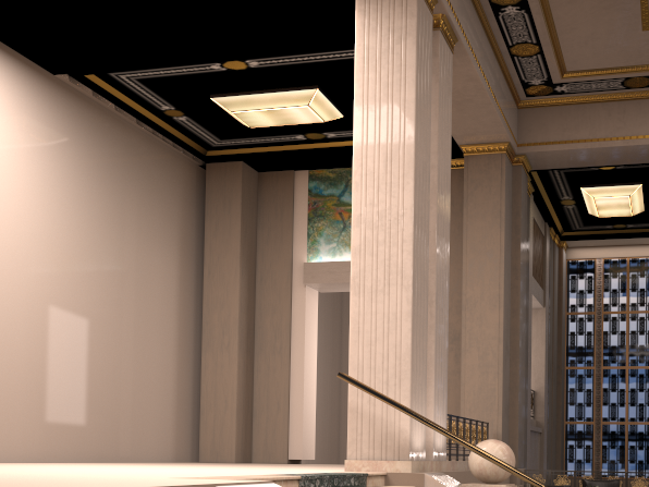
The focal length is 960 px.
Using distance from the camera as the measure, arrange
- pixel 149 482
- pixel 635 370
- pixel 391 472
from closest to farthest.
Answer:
pixel 149 482
pixel 391 472
pixel 635 370

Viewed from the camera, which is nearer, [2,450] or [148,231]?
[2,450]

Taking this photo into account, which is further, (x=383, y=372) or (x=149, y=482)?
(x=383, y=372)

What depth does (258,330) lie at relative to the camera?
1784cm

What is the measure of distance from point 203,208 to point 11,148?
530cm

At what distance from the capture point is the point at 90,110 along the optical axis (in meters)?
15.2

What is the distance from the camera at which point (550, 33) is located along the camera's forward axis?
14318 millimetres

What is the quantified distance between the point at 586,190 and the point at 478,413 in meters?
5.82

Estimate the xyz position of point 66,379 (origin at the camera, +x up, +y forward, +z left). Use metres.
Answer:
(-1.95, 13.95, 3.67)

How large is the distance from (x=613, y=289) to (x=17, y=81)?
14714mm

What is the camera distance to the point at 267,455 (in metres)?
17.3

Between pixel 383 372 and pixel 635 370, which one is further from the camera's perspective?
pixel 635 370

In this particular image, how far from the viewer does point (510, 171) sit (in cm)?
1661

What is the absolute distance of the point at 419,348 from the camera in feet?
34.3

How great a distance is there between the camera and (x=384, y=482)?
986 centimetres

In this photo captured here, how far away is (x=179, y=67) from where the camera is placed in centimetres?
1428

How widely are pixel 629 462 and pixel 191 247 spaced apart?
38.1 feet

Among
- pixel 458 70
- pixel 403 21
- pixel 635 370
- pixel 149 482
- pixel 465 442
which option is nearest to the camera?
pixel 149 482

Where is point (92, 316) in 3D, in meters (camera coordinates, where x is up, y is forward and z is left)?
(-1.10, 14.68, 3.44)

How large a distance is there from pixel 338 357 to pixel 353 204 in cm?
1448

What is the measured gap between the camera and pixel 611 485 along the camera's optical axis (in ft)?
46.6

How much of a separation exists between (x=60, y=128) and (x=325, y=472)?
726cm

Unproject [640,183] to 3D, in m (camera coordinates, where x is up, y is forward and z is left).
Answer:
(1.18, 18.55, -6.09)
